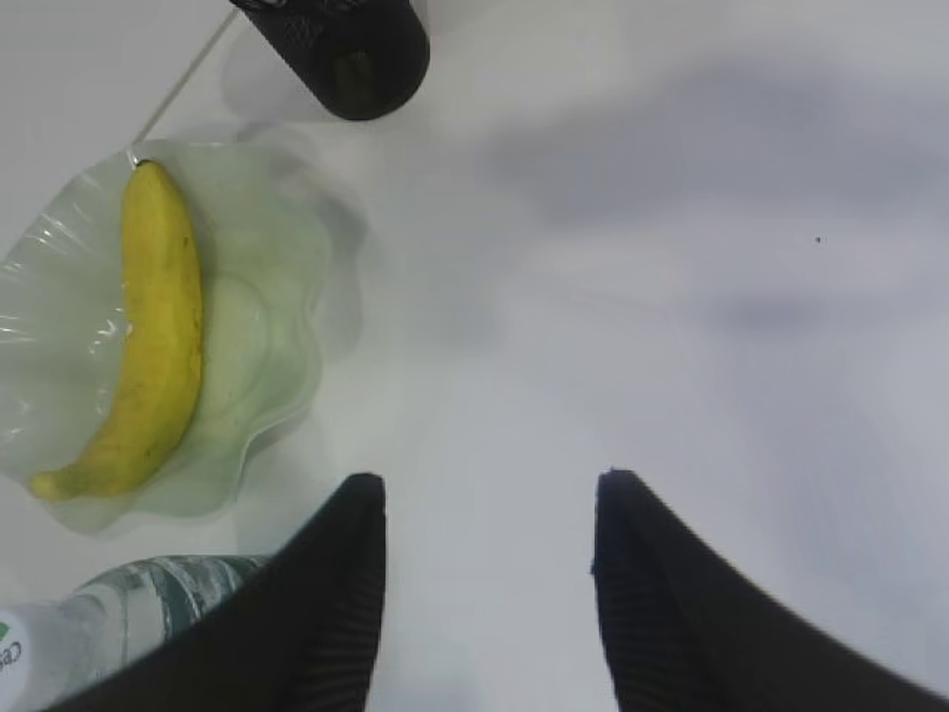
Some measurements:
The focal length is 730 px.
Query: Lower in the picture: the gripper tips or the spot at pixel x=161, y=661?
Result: the spot at pixel x=161, y=661
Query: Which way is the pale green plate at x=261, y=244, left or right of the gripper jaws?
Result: left
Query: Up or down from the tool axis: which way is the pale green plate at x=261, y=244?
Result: down
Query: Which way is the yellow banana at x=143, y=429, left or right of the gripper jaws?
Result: left
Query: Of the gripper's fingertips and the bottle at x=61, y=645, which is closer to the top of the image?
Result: the gripper's fingertips
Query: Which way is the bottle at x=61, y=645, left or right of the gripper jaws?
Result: left
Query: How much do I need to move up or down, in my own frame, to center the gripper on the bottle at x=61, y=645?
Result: down 0.099 meters
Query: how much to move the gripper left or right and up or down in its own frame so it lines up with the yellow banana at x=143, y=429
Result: left 0.176 meters / down 0.112 meters
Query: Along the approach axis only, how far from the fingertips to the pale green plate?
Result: about 0.322 meters
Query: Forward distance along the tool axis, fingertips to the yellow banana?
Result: about 0.236 meters
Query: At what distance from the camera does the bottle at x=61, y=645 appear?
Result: about 0.227 meters
